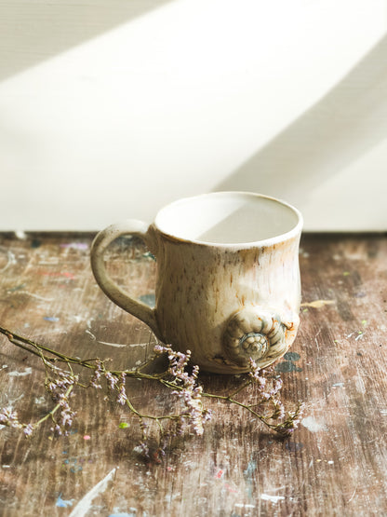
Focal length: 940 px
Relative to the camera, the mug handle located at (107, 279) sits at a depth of 22.0 in.
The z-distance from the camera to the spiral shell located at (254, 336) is 20.5 in.
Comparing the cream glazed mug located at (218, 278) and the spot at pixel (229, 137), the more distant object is the spot at pixel (229, 137).
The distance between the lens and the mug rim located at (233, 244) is 20.0 in.
